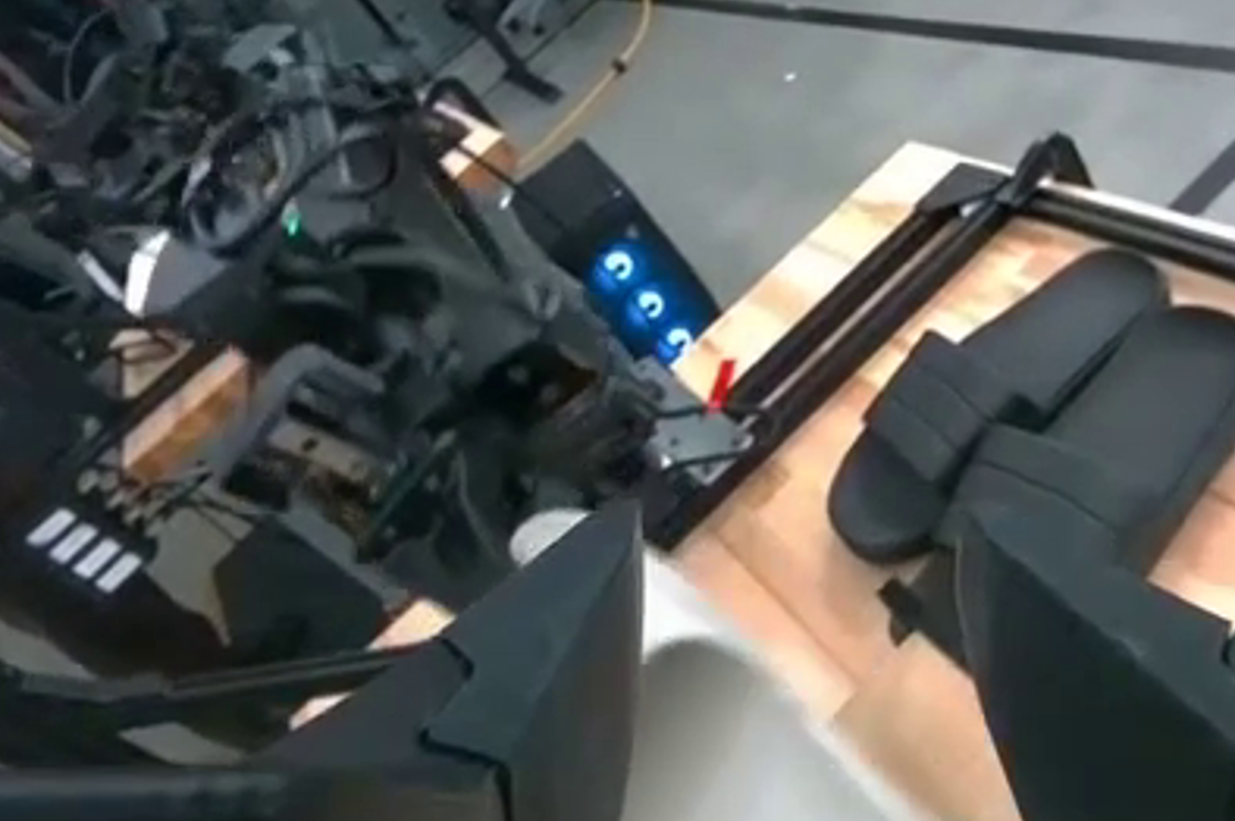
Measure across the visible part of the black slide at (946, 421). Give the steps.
Actual size ≈ 26.9 cm
Opposite edges: (837, 534), (1113, 251)
Size in pixels = √((1113 - 837)² + (534 - 251)²) = 395 px
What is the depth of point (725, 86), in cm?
365.1
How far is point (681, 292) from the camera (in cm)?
235.7
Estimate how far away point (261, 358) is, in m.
0.404
